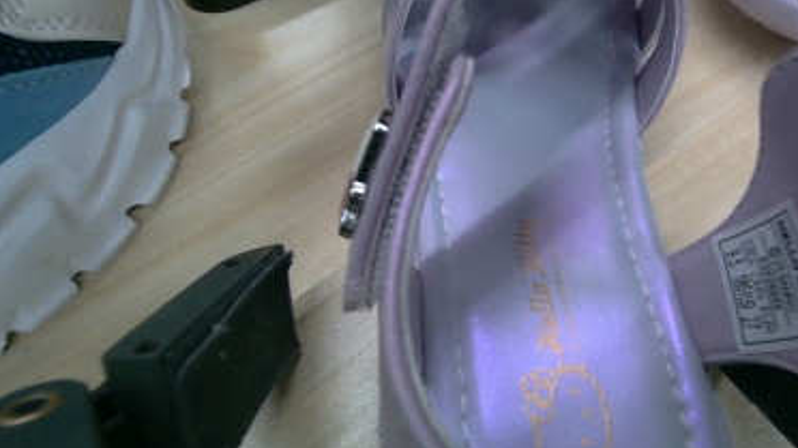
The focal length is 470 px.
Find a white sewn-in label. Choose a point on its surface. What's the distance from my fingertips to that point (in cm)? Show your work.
Where the fingertips would meet: at (493, 266), depth ≈ 11.4 cm
White sewn-in label: at (773, 279), depth ≈ 6.3 cm
Forward = object depth − fingertip depth = 6.3 − 11.4 = -5.1 cm
Right of the fingertips ≈ 3.4 cm
Down from the fingertips ≈ -0.1 cm
Straight-line distance = √(forward² + right² + down²) = √((-5.1)² + 3.4² + (-0.1)²) = 6.1 cm
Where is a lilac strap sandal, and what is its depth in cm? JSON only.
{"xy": [545, 391], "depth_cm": 7.1}
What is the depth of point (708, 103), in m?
0.133
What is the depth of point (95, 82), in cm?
9.9
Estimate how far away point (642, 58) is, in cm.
10.2
